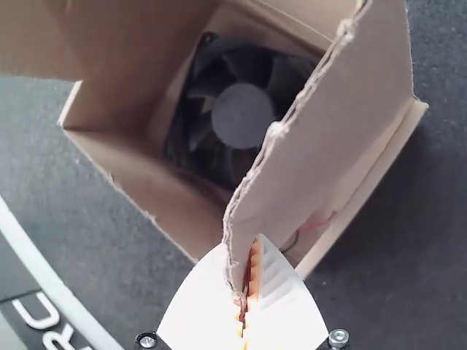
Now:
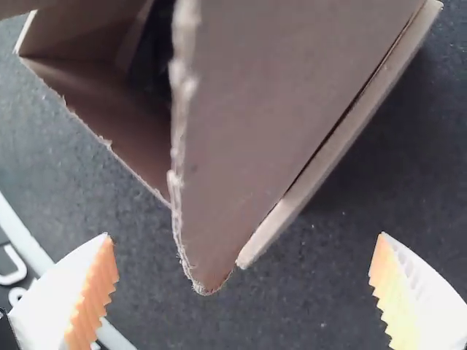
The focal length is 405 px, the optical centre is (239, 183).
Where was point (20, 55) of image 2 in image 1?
[64, 127]
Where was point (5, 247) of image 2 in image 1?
[37, 294]
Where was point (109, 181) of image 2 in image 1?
[143, 242]
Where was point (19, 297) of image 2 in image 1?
[52, 341]
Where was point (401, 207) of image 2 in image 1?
[399, 265]
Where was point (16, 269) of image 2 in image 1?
[49, 315]
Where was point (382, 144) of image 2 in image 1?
[383, 212]
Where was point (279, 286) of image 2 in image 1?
hidden
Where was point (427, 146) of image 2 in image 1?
[422, 212]
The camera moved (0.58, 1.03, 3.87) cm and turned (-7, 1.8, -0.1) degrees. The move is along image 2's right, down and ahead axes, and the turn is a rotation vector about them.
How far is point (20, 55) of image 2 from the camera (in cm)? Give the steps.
Match in image 1: (64, 127)
Lens distortion: too large to triangulate
Depth by eye ~ 18.4 cm
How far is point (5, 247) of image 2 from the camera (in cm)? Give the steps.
Match in image 1: (37, 294)
Lens distortion: too large to triangulate
Depth by eye ~ 35.0 cm
